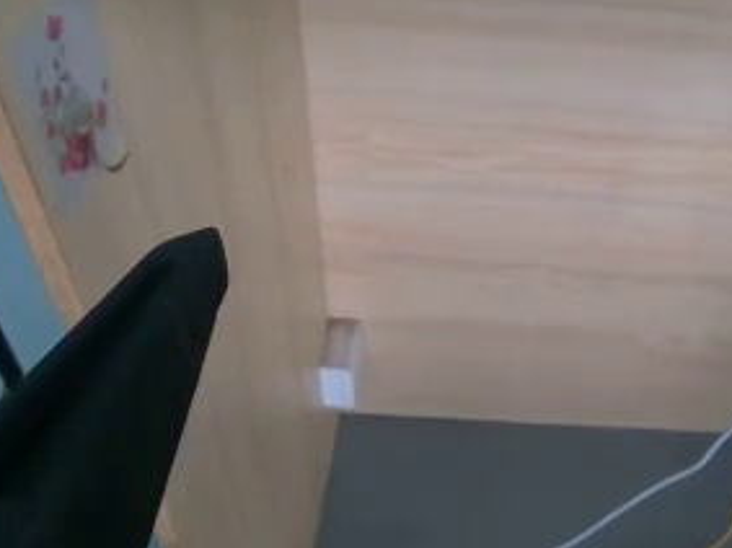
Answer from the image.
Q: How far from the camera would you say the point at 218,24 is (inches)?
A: I'd estimate 21.9 in.
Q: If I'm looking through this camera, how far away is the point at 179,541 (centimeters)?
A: The camera is 53.6 cm from the point at 179,541.
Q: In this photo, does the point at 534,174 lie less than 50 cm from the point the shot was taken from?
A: No
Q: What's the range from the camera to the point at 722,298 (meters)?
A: It's about 0.967 m away.
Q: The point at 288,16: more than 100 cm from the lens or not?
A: No
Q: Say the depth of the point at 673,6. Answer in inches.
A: The camera is 28.4 in from the point at 673,6.
